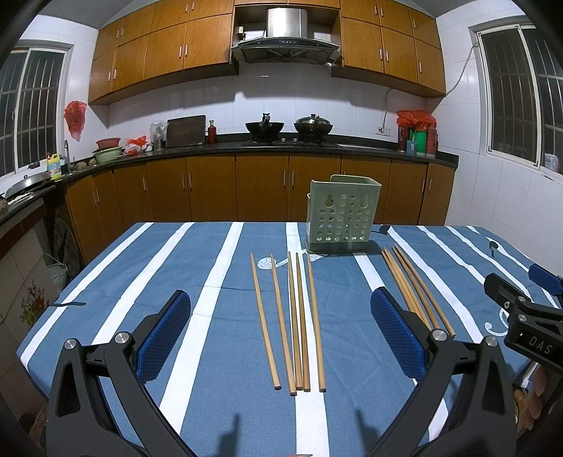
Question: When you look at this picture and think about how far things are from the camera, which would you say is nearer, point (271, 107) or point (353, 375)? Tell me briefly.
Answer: Point (353, 375) is closest.

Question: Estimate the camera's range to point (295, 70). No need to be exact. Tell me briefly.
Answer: 1.7 m.

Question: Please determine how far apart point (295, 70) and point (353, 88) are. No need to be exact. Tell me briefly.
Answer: My estimate is 0.6 m.

